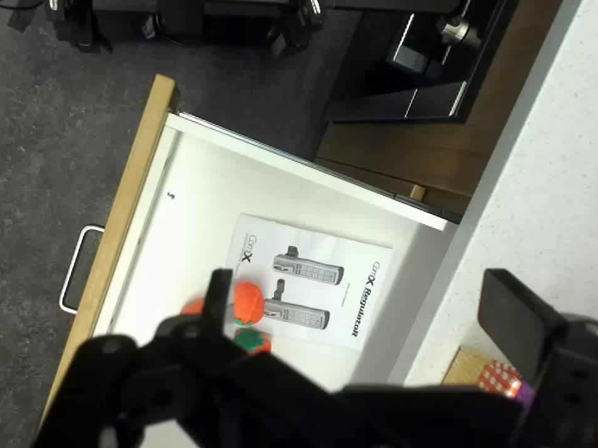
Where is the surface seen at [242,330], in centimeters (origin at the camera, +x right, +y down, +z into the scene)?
(-7.3, 13.8, 58.5)

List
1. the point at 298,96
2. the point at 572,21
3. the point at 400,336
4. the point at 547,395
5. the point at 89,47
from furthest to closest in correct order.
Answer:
1. the point at 298,96
2. the point at 89,47
3. the point at 400,336
4. the point at 572,21
5. the point at 547,395

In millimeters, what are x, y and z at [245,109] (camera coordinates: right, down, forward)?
(-150, -318, 1258)

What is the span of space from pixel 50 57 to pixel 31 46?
5.0cm

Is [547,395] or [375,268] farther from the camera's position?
[375,268]

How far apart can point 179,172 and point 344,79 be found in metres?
0.78

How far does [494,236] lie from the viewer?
0.47 meters

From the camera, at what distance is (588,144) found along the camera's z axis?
1.548 feet

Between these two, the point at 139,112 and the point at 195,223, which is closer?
the point at 195,223

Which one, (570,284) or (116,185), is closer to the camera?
(570,284)

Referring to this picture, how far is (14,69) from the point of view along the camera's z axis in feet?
3.67

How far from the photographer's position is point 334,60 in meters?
1.28

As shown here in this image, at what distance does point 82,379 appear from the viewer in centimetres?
9.4

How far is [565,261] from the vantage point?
0.50 m

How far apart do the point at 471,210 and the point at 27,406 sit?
1414mm

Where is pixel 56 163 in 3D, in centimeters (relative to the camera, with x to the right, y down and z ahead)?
(-64.9, -16.3, 118.4)

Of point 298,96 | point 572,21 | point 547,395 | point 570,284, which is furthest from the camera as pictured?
point 298,96

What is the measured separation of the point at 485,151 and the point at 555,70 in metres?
0.11

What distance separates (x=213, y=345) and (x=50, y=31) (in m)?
1.29

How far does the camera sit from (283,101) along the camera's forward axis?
50.19 inches

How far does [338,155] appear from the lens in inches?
42.25

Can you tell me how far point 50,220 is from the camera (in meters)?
1.21

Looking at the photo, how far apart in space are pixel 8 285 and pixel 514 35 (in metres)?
1.32
